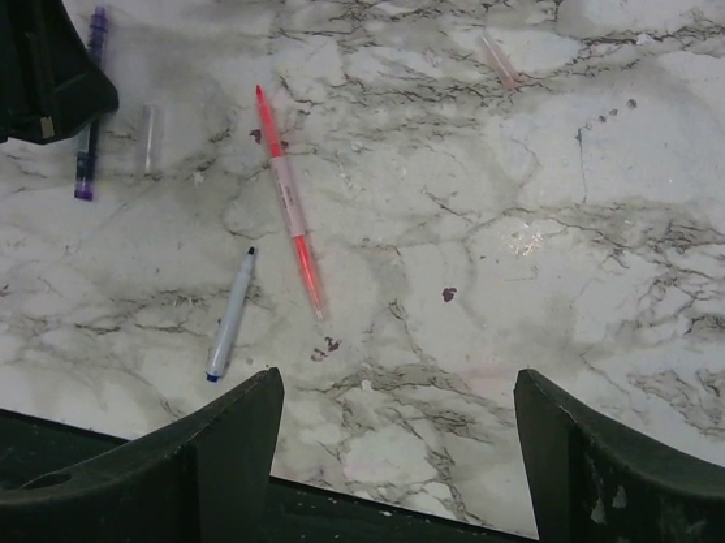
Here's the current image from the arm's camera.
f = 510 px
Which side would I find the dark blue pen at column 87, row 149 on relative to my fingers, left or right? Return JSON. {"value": "left"}
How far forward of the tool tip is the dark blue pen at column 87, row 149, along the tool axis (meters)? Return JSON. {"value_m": 0.205}
